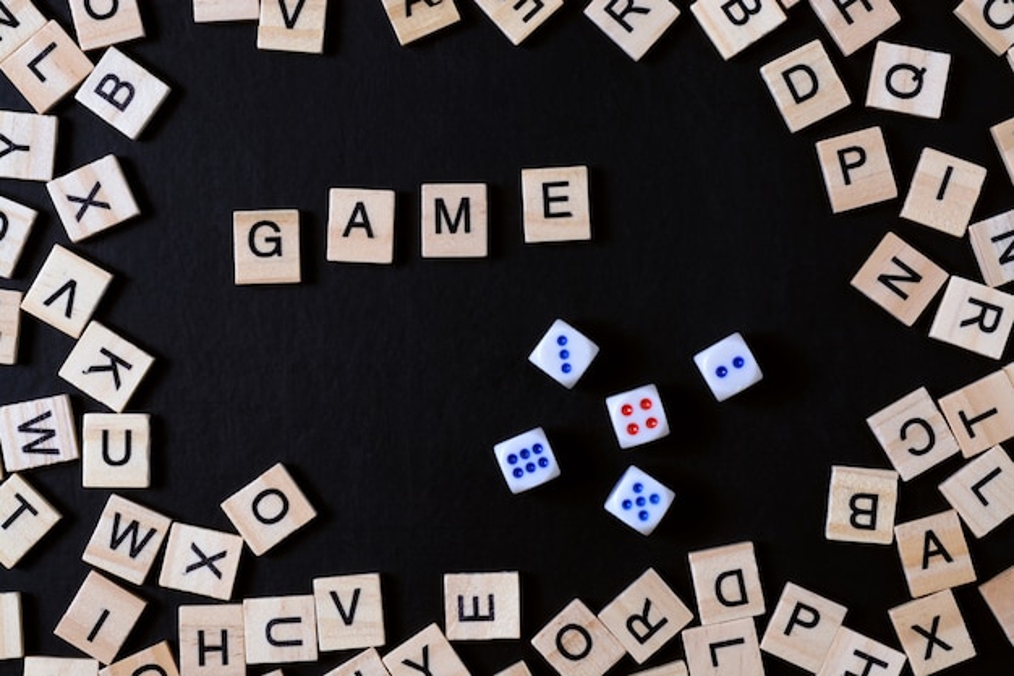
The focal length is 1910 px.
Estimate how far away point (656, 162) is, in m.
0.521
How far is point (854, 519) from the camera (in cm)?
52.1
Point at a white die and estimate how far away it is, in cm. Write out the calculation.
Pixel: (728, 367)
Opposite edges: (698, 352), (758, 381)
Span in pixels = √((758 − 698)² + (381 − 352)²) = 67 px
True span ≈ 1.8 cm
Depth = focal length × true span / span in pixels = 1910 × 1.8 / 67 = 51.3 cm
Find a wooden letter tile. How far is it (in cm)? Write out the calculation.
Pixel: (645, 616)
Opposite edges: (619, 641), (671, 590)
Span in pixels = √((671 − 619)² + (641 − 590)²) = 73 px
True span ≈ 2.0 cm
Depth = focal length × true span / span in pixels = 1910 × 2.0 / 73 = 52.3 cm
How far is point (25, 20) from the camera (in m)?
0.526
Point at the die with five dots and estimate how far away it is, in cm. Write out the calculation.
Pixel: (639, 500)
Opposite edges: (616, 483), (663, 516)
Span in pixels = √((663 − 616)² + (516 − 483)²) = 57 px
True span ≈ 1.5 cm
Depth = focal length × true span / span in pixels = 1910 × 1.5 / 57 = 50.3 cm
